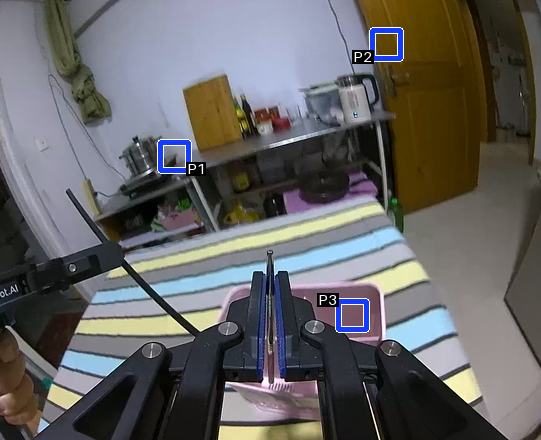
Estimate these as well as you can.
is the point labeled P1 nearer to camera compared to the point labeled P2 no
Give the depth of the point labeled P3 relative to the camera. In camera coordinates, the point labeled P3 has a depth of 21.9 cm.
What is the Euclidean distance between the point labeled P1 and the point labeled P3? The distance from the point labeled P1 to the point labeled P3 is 148.2 cm.
